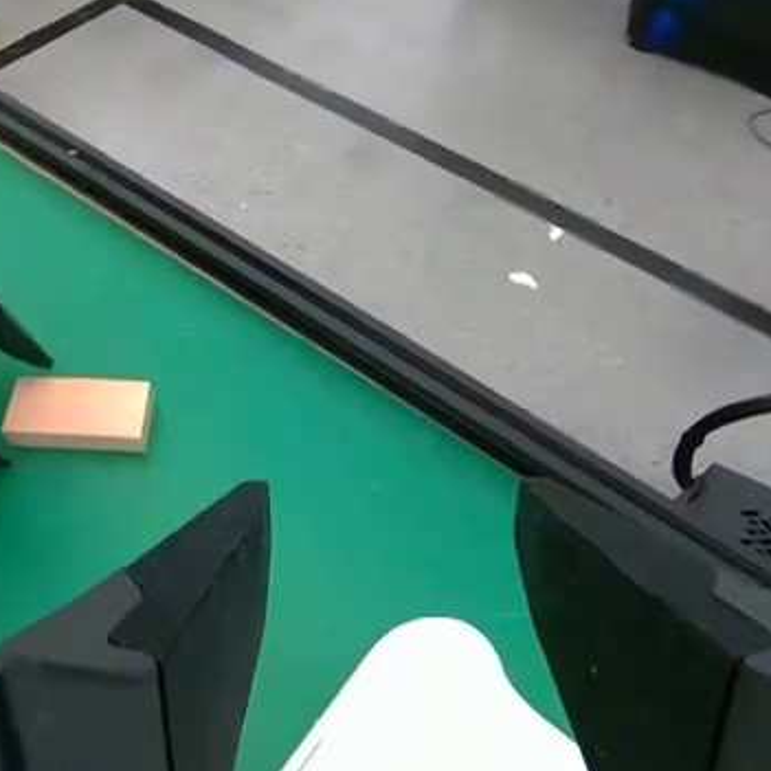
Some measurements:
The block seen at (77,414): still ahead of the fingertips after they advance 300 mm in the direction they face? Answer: No.
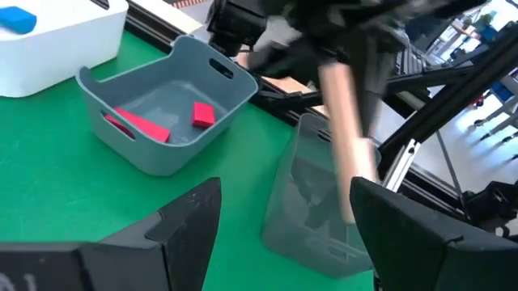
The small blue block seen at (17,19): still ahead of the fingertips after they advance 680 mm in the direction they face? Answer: No.
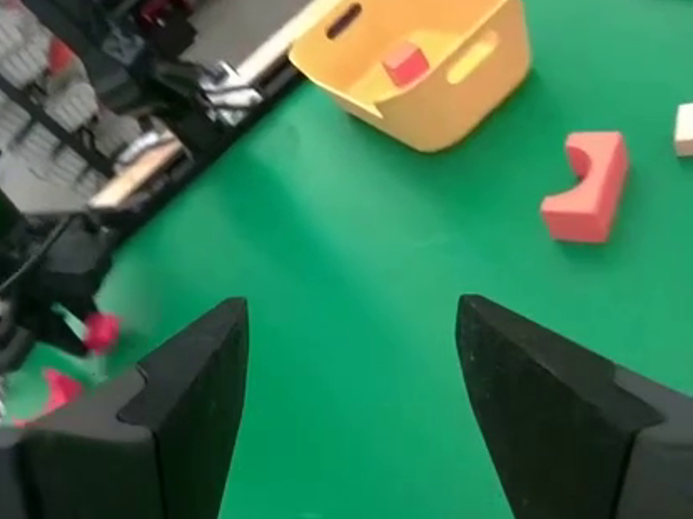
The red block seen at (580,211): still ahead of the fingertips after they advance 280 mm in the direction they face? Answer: No.
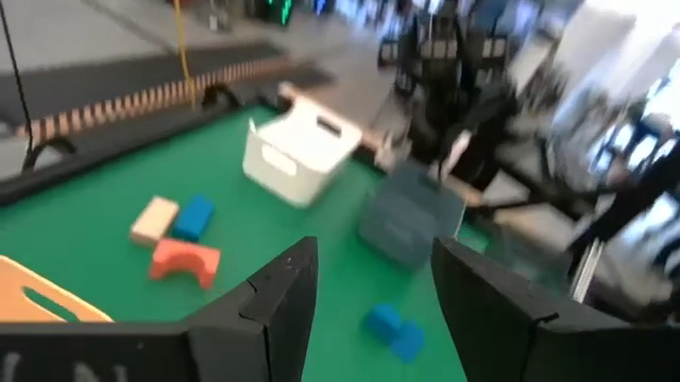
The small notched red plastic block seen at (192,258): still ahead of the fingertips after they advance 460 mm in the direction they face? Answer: No.
